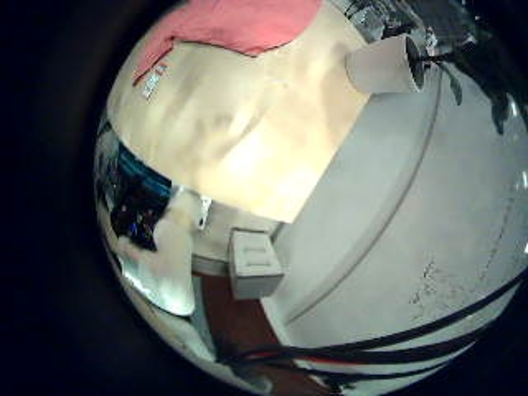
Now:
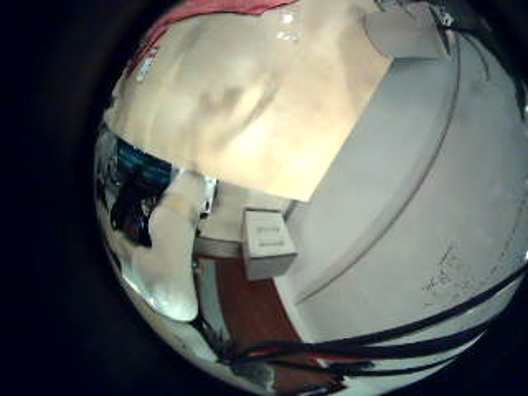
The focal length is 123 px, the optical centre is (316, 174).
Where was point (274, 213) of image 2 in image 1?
[261, 234]
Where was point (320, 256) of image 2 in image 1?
[307, 276]
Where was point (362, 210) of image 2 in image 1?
[346, 230]
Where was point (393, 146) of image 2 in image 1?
[373, 169]
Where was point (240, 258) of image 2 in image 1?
[226, 277]
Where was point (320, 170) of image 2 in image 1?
[303, 195]
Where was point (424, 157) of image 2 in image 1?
[402, 178]
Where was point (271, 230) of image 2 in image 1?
[258, 250]
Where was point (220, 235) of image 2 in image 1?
[207, 253]
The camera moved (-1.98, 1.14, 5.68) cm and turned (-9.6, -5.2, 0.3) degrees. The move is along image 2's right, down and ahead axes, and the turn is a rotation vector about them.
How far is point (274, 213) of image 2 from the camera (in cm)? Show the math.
Same point in image 1: (261, 234)
Lens distortion: too large to triangulate
Depth ≈ 126.0 cm
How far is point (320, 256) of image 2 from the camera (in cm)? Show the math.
Same point in image 1: (307, 276)
Lens distortion: too large to triangulate
Depth ≈ 86.0 cm
